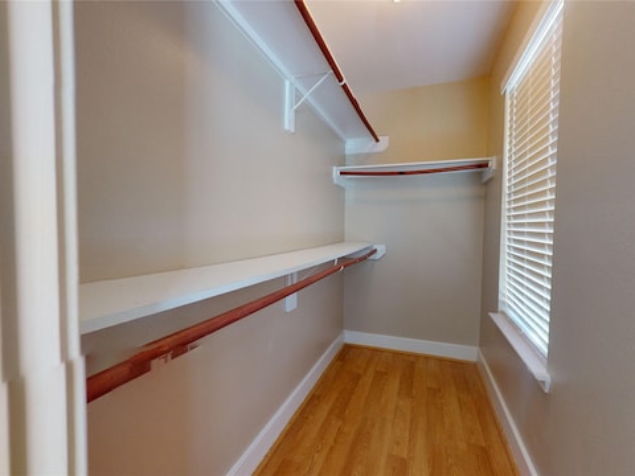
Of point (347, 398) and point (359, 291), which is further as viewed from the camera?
point (359, 291)

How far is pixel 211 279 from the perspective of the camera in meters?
0.81

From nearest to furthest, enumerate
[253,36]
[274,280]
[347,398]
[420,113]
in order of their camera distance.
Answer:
1. [253,36]
2. [274,280]
3. [347,398]
4. [420,113]

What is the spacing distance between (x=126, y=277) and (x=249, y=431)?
977mm

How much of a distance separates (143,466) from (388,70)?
2.57m

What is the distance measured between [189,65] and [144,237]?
1.83ft

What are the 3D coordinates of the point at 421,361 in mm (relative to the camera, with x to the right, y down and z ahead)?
(825, 990, 2553)

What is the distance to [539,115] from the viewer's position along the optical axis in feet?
4.64

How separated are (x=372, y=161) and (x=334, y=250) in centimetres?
118

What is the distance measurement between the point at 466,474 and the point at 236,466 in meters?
1.02

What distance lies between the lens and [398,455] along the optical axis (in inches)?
60.2

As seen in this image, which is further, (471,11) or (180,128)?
(471,11)

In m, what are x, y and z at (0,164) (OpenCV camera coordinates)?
(-0.21, -0.05, 0.19)

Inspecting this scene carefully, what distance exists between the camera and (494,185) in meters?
2.15

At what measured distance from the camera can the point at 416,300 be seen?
2.69 metres

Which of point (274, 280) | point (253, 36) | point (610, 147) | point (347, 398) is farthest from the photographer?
point (347, 398)

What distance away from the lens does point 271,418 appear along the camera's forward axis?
1.56 meters

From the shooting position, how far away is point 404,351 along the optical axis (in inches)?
107

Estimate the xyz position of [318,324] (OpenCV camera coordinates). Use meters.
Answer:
(0.00, 0.61, 2.23)

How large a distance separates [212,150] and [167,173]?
0.23 metres

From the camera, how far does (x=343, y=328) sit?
2859 mm

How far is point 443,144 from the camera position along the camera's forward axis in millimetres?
2569

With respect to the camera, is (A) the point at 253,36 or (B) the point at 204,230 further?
(A) the point at 253,36
